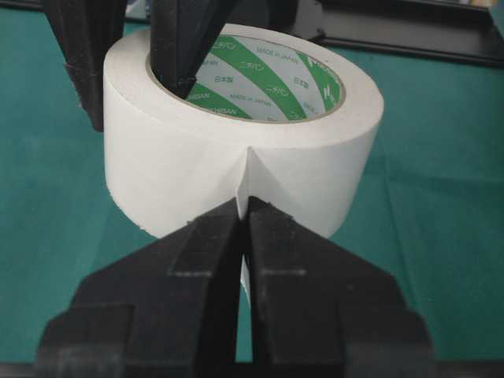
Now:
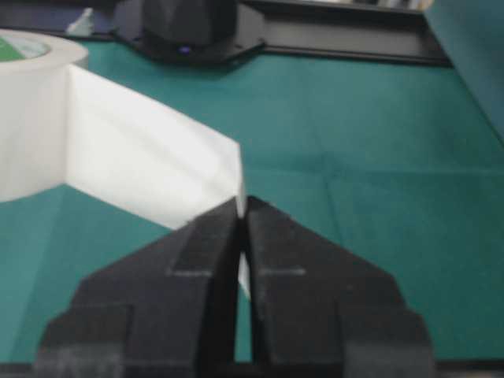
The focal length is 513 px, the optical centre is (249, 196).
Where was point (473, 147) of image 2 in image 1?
out of view
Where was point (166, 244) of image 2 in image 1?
on the gripper
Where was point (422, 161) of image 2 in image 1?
[486, 169]
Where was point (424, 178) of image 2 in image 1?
[487, 187]
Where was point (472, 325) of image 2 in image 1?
out of view
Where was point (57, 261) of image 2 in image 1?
hidden
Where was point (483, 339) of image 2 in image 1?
out of view
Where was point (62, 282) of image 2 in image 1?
hidden
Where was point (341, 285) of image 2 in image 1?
on the gripper
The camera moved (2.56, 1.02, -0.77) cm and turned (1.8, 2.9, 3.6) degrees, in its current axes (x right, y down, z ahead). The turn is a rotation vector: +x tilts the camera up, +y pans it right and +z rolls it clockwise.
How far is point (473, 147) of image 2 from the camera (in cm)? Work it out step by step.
Match in image 1: out of view, so can't triangulate
Depth by eye ≈ 49.6 cm
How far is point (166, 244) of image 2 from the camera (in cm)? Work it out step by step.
Match in image 1: it moves with the camera, so can't triangulate
Depth by eye ≈ 10.6 cm
